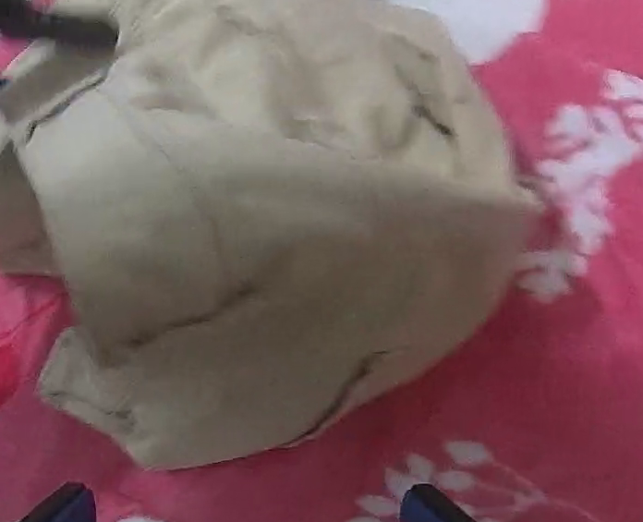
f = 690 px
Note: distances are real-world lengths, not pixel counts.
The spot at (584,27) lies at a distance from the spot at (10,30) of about 266 mm.
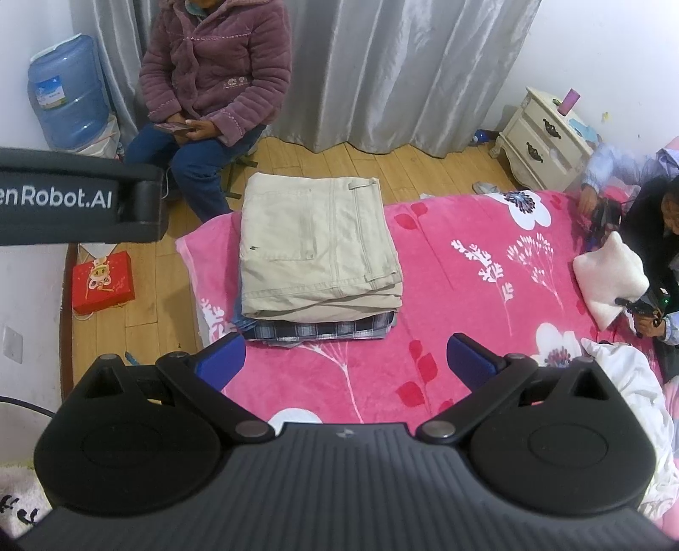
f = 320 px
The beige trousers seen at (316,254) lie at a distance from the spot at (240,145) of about 570 mm.
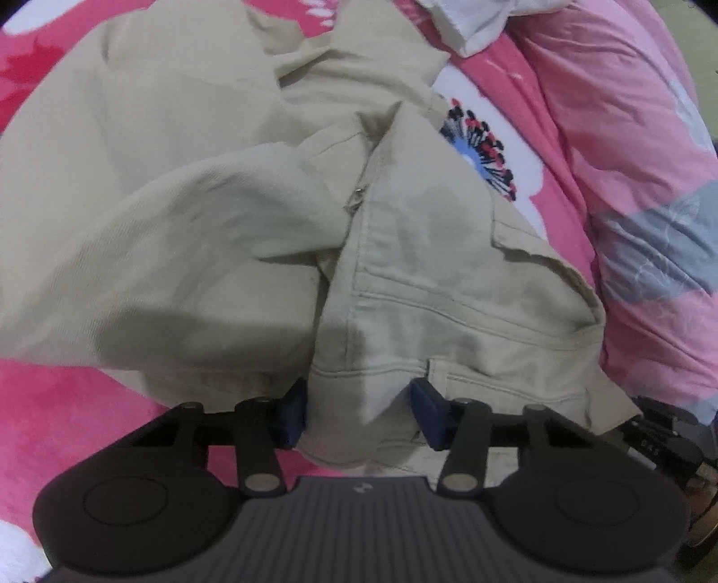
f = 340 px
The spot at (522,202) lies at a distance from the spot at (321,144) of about 193 mm.
